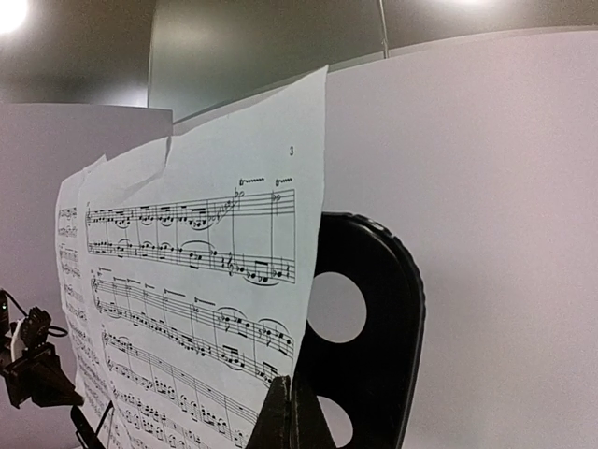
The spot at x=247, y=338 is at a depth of 11.4 cm.
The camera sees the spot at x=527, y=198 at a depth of 35.6 cm.
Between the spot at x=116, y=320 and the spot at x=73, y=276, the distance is 10.6 cm.
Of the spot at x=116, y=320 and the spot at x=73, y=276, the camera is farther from the spot at x=73, y=276.
